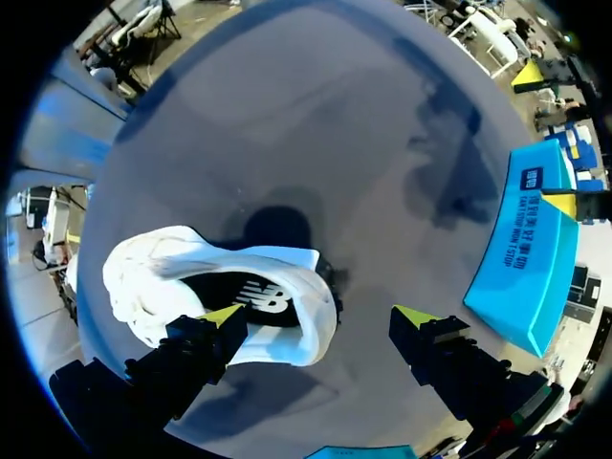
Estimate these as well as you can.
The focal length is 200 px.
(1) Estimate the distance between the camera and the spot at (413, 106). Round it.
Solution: around 23 cm
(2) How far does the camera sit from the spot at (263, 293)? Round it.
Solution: around 17 cm
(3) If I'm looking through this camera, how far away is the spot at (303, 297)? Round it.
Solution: around 13 cm
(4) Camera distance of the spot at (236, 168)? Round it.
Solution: around 21 cm
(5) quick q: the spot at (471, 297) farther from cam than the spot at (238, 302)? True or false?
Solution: true
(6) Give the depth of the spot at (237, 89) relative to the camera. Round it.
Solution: around 20 cm
